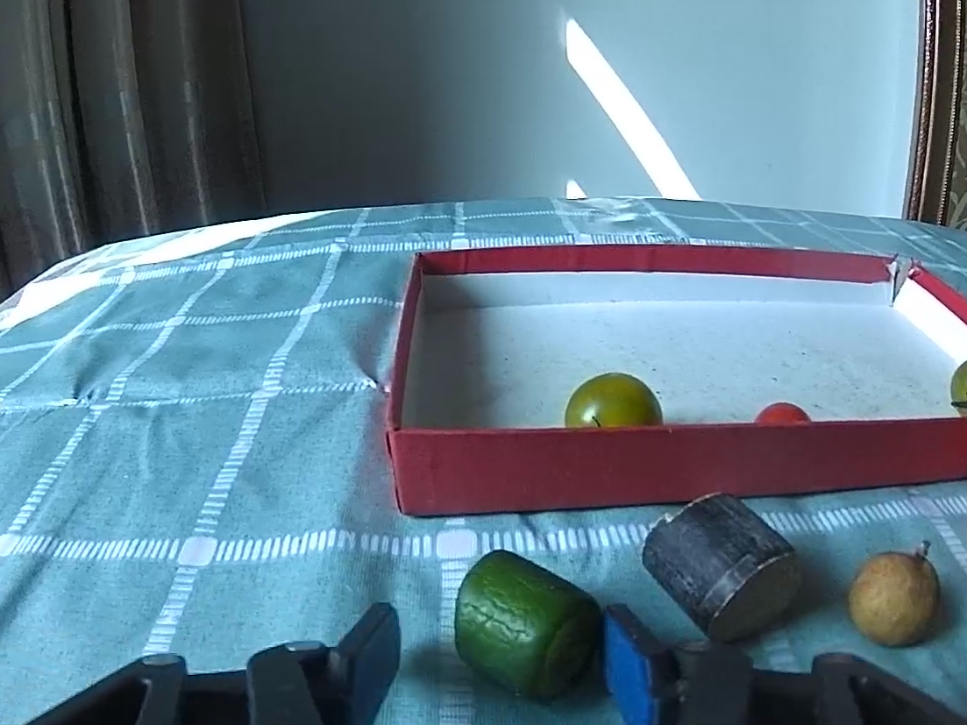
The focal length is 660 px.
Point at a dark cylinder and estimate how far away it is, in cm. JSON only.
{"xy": [732, 574], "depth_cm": 15.6}
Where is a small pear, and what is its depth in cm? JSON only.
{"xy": [893, 598], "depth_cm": 15.5}
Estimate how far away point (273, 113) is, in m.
1.101
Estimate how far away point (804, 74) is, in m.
0.873
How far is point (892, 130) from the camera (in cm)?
87.0
